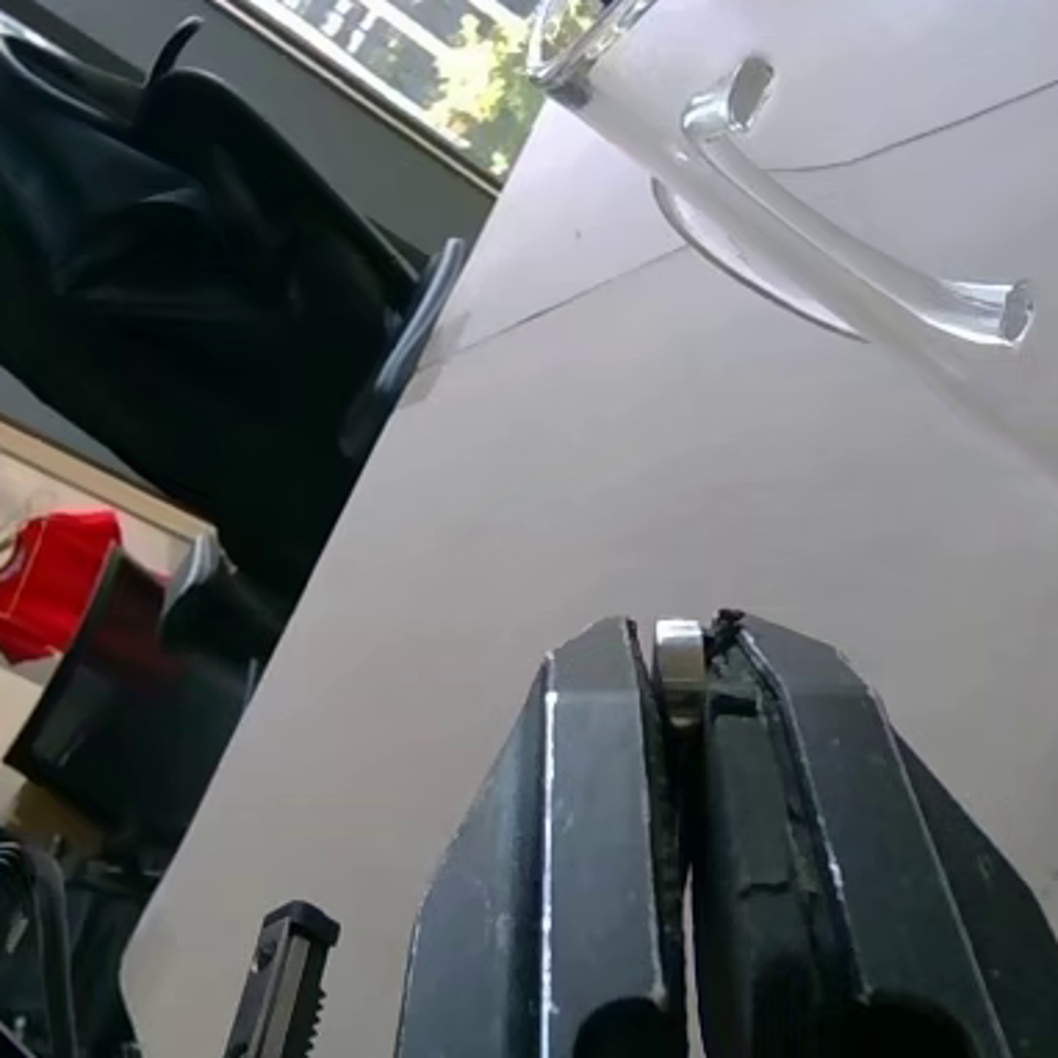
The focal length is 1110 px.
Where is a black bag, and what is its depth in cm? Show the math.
Pixel: (159, 292)
Endpoints: (61, 411), (287, 141)
Apparent size = √((287 - 61)² + (411 - 141)²) = 352 px
Real size ≈ 32.7 cm
Distance from the camera = focal length · real size / apparent size = 1110 · 32.7 / 352 = 103.1 cm
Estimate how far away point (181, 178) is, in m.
0.96
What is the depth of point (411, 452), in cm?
57.5
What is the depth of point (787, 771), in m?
0.07
